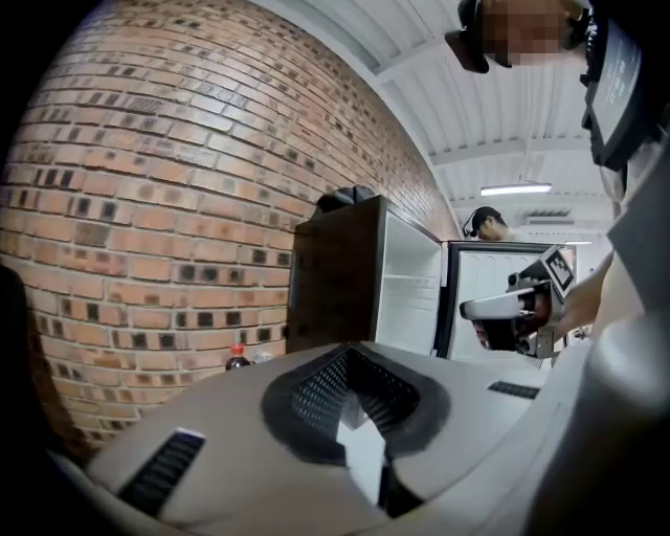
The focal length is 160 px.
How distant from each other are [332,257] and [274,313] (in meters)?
0.29

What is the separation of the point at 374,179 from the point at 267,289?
811 mm

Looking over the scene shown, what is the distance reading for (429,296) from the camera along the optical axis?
52.0 centimetres

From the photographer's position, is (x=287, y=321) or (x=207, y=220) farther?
(x=287, y=321)

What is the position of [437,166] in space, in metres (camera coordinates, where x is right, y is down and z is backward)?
(1.404, -1.498, -2.032)

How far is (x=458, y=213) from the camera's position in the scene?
3.02 metres

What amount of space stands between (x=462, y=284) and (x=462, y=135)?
7.666ft

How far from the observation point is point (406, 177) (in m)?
1.23

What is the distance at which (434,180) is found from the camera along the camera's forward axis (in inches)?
80.75

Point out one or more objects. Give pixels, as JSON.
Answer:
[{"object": "brick wall", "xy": [157, 208]}]

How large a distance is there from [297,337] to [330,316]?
175mm

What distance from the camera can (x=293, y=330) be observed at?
0.45 m

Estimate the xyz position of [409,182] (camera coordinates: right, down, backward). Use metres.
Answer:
(0.568, -0.724, -1.271)

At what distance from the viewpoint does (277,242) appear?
477mm

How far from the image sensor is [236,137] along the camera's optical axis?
34.2 cm

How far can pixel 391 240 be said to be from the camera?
453 millimetres

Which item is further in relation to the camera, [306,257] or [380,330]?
[380,330]

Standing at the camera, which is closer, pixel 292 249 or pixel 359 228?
pixel 359 228
